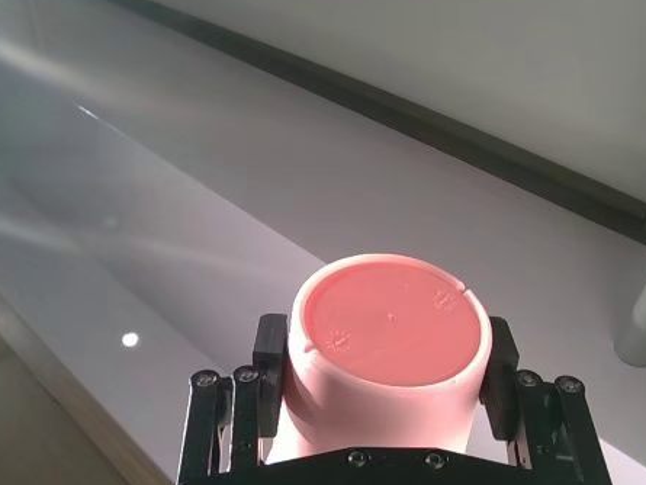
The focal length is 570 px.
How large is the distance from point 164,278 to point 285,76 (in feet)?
1.652

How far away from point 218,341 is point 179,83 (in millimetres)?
542

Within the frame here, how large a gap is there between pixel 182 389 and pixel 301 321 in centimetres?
119.1

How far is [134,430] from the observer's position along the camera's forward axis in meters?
1.197

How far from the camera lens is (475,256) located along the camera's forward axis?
2.668ft

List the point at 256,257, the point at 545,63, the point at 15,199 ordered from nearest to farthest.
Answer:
the point at 545,63, the point at 256,257, the point at 15,199

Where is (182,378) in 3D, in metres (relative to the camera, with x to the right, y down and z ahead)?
(-0.315, 0.304, 1.280)

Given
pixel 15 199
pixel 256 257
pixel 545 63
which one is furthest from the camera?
pixel 15 199

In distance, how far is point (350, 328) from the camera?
0.484 feet

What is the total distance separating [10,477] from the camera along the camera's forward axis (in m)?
1.174

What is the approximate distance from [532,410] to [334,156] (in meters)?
0.880

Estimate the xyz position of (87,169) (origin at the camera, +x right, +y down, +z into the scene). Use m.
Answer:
(-0.502, -0.156, 1.244)

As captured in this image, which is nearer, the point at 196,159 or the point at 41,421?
the point at 196,159

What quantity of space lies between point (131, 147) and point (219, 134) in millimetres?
160

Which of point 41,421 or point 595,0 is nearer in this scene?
point 595,0

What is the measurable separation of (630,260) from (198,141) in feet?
2.404

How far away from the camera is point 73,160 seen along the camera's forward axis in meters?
1.270

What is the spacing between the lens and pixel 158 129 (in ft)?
3.470

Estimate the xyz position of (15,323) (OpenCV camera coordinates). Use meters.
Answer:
(-0.772, 0.203, 1.447)

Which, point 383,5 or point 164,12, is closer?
point 383,5

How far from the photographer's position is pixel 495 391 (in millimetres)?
154

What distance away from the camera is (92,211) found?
4.439 feet

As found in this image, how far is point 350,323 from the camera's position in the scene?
0.489 ft
